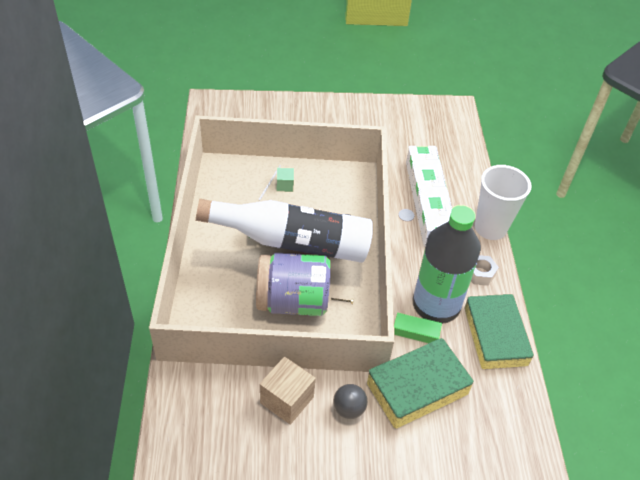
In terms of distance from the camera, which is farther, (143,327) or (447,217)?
(143,327)

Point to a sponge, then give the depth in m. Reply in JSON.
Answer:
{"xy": [419, 382], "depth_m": 0.918}

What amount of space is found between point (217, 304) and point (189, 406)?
155mm

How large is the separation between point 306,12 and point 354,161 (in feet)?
5.959

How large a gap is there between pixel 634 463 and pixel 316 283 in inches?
45.54

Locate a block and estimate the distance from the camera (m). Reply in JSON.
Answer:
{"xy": [416, 328], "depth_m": 0.988}

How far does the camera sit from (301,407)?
91.1cm

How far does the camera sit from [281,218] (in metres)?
0.961

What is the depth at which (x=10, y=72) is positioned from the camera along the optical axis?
101.0 centimetres

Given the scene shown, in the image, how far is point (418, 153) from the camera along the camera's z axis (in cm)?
118.4

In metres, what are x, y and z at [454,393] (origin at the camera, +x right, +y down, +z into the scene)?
(0.167, 0.191, 0.919)

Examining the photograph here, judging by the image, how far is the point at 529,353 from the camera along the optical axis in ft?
3.155

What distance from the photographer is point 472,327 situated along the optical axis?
100.1 centimetres

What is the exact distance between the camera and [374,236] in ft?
3.645

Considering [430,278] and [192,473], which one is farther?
[430,278]

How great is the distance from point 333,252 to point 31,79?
52.6 centimetres

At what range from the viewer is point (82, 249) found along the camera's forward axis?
1.390 m

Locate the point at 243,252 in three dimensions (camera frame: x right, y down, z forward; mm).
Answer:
(-112, 18, 1078)

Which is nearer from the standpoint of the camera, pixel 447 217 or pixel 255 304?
pixel 255 304
